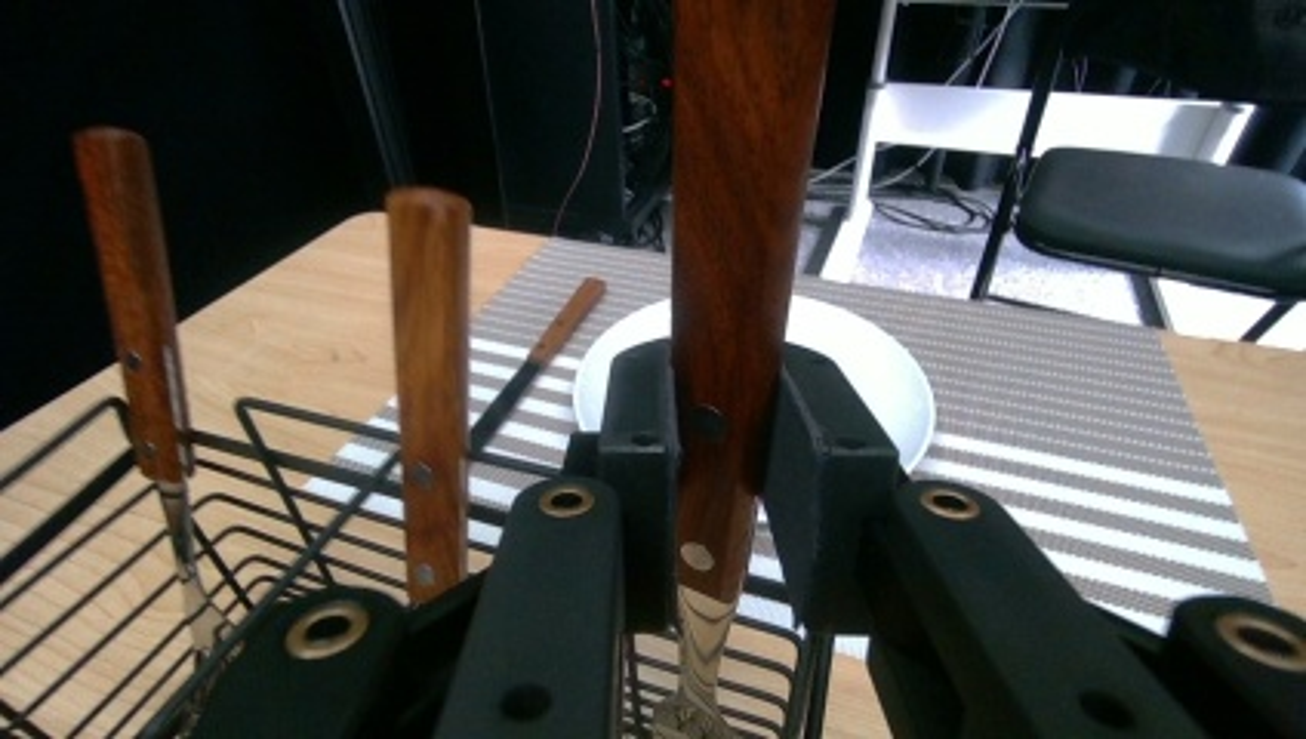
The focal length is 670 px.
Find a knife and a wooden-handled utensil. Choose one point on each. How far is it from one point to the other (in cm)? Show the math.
Knife: pixel (429, 214), depth ≈ 12.4 cm
Wooden-handled utensil: pixel (750, 44), depth ≈ 6.9 cm
Difference in the image plane ≈ 5.2 cm
Depth difference = 12.4 - 6.9 = 5.5 cm
Straight-line distance = √(difference in the image plane² + depth difference²) = √(5.2² + 5.5²) = 7.6 cm
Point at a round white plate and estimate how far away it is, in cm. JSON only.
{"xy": [827, 331], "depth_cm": 43.3}
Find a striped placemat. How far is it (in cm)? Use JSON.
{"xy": [1067, 435], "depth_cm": 36.8}
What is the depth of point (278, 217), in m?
1.276
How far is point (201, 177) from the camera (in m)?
1.127
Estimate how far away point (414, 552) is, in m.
0.152
